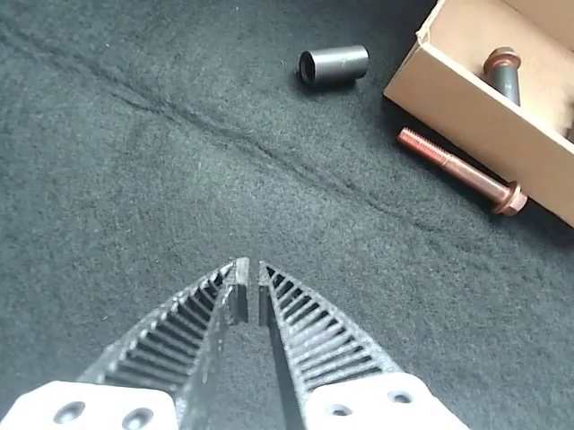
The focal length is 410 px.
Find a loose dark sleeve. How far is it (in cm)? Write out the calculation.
Pixel: (334, 64)
Opposite edges: (298, 70), (368, 62)
Size in the image = sqrt((368 - 298)^2 + (70 - 62)^2) = 70 px
Actual size ≈ 3.9 cm
Distance = focal length * actual size / size in the image = 410 * 3.9 / 70 = 22.8 cm
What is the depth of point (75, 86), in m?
0.195
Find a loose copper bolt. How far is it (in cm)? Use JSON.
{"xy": [462, 169], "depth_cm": 22.7}
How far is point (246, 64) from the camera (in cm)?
22.5
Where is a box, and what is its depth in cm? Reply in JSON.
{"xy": [474, 104], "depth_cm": 21.1}
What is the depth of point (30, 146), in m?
0.179
